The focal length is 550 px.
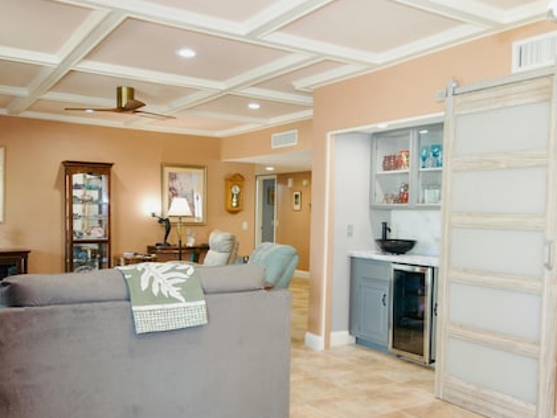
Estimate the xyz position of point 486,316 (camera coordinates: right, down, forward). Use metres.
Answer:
(1.38, 0.71, 3.58)

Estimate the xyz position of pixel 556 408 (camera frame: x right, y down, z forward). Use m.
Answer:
(1.66, 1.19, 3.21)

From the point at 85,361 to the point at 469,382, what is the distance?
252 centimetres

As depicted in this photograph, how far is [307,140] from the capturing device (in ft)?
22.9

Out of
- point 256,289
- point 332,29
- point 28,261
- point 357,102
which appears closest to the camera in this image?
point 256,289

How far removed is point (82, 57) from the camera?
4.48 meters

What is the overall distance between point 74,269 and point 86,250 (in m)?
0.29

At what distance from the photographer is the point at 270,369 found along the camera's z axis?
302 cm

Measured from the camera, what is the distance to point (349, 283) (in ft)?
17.9

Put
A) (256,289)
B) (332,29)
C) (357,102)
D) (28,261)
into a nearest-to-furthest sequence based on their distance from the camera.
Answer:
(256,289)
(332,29)
(357,102)
(28,261)

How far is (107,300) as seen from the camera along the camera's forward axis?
8.59ft

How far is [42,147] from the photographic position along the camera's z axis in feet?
24.6

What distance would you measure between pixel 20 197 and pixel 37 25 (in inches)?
154

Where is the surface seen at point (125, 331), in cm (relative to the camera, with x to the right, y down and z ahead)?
(-72, 58, 260)

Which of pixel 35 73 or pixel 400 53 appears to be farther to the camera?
pixel 35 73

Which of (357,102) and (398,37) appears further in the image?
(357,102)

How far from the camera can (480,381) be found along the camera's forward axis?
360 centimetres

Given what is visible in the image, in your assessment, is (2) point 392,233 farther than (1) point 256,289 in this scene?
Yes

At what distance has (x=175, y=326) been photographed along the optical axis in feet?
8.80

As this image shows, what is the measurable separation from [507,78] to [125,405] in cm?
295

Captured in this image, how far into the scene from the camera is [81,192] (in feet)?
24.8

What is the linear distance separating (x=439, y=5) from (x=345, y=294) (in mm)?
2982

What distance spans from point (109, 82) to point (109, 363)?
12.2ft
